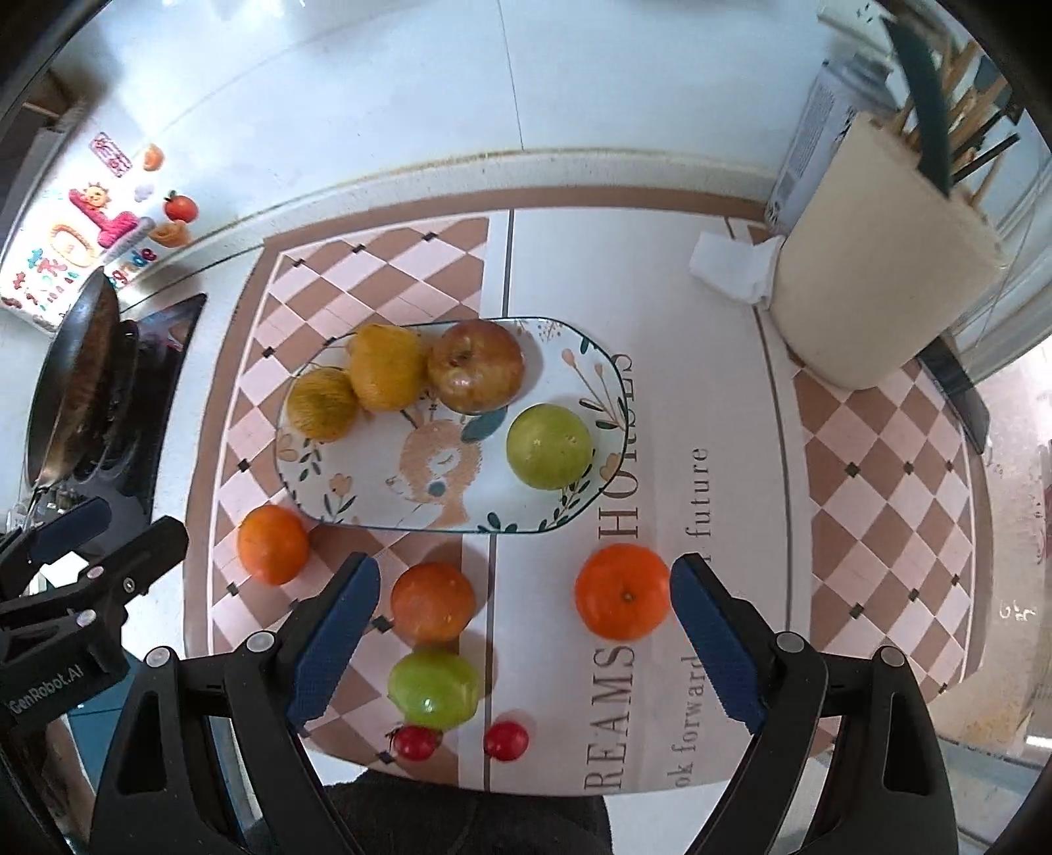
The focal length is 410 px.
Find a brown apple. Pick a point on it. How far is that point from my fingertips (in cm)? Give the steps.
Where the fingertips would meet: pixel (526, 558), depth ~ 12.9 cm
Brown apple: pixel (477, 366), depth ~ 24.8 cm
Ahead = object depth - fingertip depth = 24.8 - 12.9 = 11.9 cm
Right of the fingertips ~ -3.0 cm
Down from the fingertips ~ -8.6 cm
Total distance = sqrt(ahead**2 + right**2 + down**2) = sqrt(11.9**2 + (-3.0)**2 + (-8.6)**2) = 15.0 cm
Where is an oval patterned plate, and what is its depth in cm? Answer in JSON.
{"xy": [432, 467], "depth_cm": 29.2}
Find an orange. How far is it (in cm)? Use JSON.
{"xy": [622, 586], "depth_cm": 22.1}
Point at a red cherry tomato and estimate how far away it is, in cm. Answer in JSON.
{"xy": [505, 743], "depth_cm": 22.0}
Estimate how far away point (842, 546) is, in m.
0.246
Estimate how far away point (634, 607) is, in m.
0.216
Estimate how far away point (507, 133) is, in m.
0.309
